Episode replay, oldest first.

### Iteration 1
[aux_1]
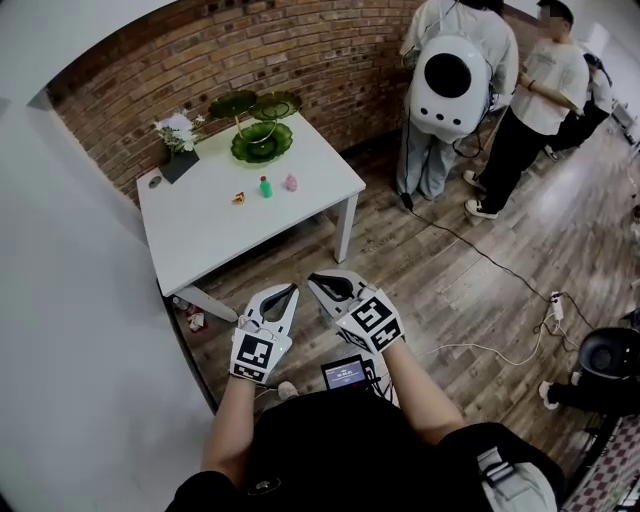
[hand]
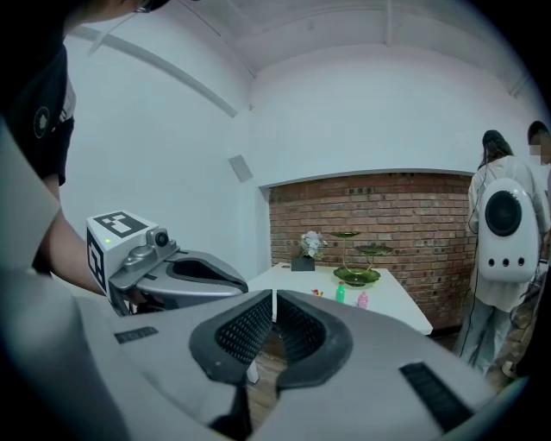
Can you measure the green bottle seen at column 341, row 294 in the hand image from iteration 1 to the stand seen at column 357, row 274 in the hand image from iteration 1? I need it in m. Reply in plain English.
Roughly 0.248 m.

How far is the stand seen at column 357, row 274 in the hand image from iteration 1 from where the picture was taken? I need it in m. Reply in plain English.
It's roughly 0.592 m from the lens.


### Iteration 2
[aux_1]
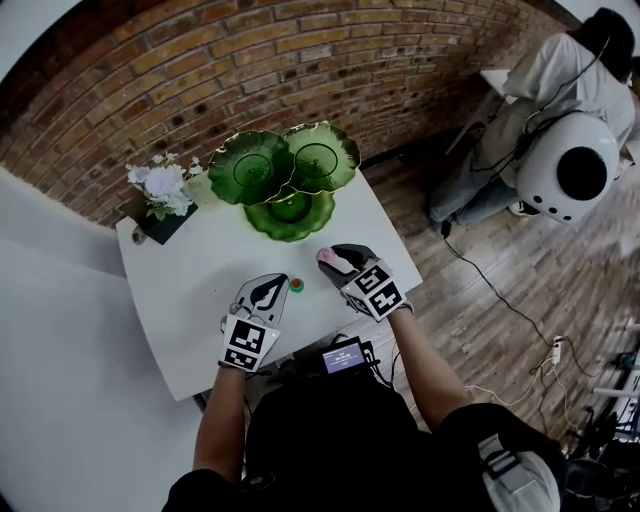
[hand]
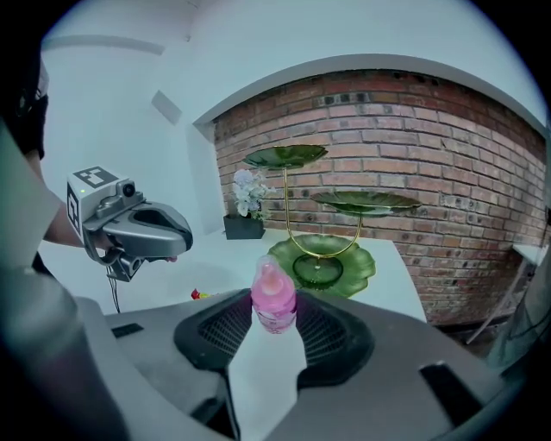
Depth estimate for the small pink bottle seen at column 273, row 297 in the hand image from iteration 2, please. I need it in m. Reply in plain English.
0.089 m.

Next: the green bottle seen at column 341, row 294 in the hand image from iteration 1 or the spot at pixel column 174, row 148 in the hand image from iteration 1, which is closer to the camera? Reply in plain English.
The closer one is the green bottle seen at column 341, row 294 in the hand image from iteration 1.

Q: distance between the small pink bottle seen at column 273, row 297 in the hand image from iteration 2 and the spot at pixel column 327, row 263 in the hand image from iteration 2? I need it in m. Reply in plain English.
~0.256 m

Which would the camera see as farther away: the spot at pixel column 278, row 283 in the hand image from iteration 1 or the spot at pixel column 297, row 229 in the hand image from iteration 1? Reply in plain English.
The farther one is the spot at pixel column 297, row 229 in the hand image from iteration 1.

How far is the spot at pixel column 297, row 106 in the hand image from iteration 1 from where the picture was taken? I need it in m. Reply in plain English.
0.937 m, roughly.

